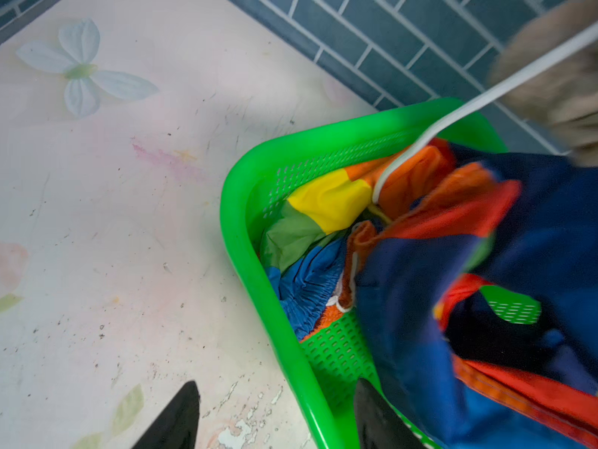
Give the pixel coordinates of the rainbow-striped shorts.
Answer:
[507, 272]

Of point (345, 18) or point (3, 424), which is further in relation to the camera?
point (345, 18)

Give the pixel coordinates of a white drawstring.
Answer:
(467, 109)

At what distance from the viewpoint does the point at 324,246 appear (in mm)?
251

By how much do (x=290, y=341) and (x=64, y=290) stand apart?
18.5 cm

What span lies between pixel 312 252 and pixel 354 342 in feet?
0.342

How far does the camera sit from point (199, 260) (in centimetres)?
23.4

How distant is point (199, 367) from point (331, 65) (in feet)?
1.440

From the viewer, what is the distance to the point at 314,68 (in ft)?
1.370

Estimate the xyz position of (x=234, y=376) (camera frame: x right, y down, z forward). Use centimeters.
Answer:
(-5.9, 12.8, 21.3)

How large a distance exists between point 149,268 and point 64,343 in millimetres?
77

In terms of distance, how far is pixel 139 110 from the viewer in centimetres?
26.1

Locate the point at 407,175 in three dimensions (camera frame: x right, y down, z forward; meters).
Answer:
(0.104, -0.042, 0.258)

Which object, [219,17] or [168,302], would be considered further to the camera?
[219,17]

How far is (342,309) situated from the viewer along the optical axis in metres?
0.258

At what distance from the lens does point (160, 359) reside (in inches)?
7.57

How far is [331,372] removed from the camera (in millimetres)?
247

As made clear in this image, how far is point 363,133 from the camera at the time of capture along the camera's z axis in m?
0.231

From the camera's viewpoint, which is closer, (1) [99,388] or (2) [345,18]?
(1) [99,388]
